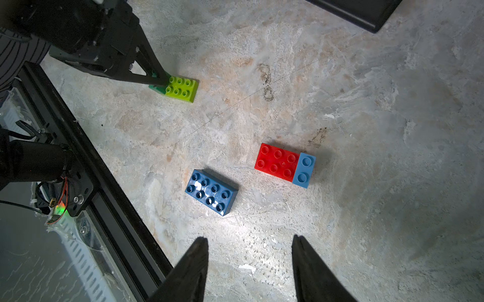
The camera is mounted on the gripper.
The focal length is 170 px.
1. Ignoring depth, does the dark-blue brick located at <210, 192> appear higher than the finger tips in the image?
Yes.
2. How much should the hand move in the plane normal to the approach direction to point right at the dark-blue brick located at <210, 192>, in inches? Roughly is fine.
2 inches to the left, 2 inches down.
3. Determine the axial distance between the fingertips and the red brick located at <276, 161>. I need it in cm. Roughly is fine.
11 centimeters.
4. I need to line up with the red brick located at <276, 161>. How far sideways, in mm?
34 millimeters to the right.
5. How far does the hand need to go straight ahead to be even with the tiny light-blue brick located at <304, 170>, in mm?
81 millimeters.
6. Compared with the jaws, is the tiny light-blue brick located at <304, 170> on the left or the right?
Right.
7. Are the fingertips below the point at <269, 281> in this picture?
No.
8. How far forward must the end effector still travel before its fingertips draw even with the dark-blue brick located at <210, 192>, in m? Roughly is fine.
0.11 meters.
